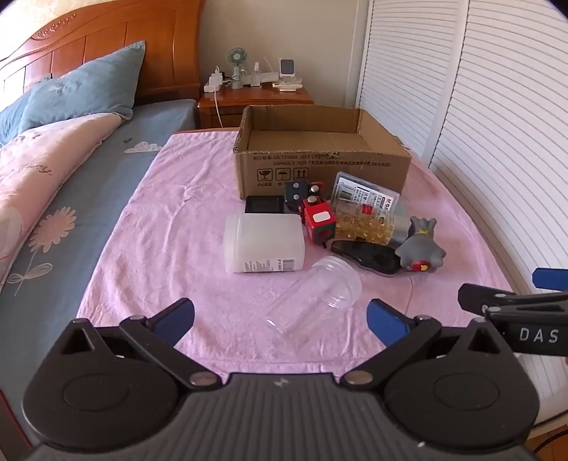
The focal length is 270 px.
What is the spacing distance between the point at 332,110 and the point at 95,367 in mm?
583

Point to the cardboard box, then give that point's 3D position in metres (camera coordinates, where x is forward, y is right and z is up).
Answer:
(320,156), at (0.335, 0.052, 0.107)

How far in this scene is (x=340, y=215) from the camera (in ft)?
1.011

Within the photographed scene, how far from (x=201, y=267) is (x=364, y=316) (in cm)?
18.6

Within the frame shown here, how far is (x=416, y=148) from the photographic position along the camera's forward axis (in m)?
0.836

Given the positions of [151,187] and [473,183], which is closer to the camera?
[151,187]

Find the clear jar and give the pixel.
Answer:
(312, 294)

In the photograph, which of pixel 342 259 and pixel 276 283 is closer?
pixel 276 283

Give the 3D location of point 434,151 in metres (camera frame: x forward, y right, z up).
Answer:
(0.697, 0.483, 0.273)

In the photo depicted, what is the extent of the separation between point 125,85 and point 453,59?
3.927ft

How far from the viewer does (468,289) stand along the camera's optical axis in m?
0.141

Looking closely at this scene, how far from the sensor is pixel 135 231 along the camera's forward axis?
33.0 cm

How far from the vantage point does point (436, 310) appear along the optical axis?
0.253 metres

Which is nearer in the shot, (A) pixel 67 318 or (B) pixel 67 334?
(B) pixel 67 334

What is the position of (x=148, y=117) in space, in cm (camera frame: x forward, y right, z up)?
(87.9, -52.4, 47.8)

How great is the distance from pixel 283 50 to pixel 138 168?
40.28 inches

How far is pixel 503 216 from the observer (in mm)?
446

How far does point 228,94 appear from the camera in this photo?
1.021 metres

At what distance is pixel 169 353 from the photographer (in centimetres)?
6.9
